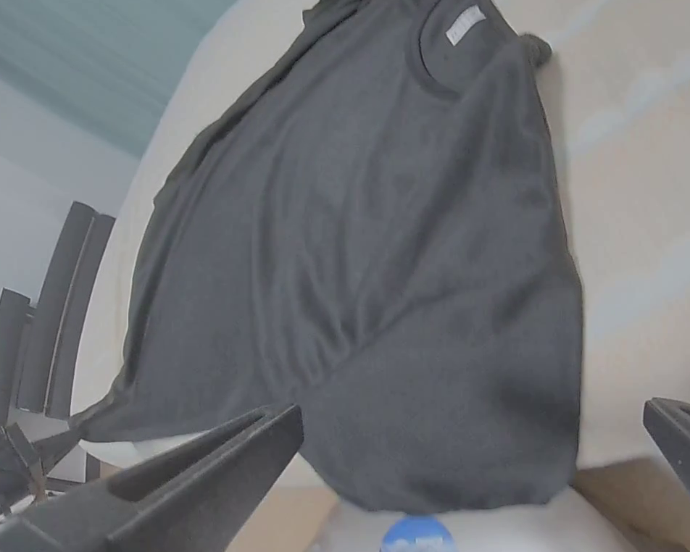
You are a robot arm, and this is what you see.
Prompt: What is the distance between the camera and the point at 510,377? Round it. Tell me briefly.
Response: The camera is 14 cm from the point at 510,377.

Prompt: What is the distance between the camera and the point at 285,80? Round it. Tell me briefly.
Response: The camera is 42 cm from the point at 285,80.

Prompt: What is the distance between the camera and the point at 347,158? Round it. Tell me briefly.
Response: The camera is 26 cm from the point at 347,158.

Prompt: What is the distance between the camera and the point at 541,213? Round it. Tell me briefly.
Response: The camera is 14 cm from the point at 541,213.

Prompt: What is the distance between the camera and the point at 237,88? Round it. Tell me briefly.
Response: The camera is 57 cm from the point at 237,88.

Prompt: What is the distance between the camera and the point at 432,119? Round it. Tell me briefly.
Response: The camera is 21 cm from the point at 432,119.

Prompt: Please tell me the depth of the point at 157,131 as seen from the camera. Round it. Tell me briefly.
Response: 110 cm from the camera.

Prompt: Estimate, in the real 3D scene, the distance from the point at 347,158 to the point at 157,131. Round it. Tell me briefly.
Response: 109 cm

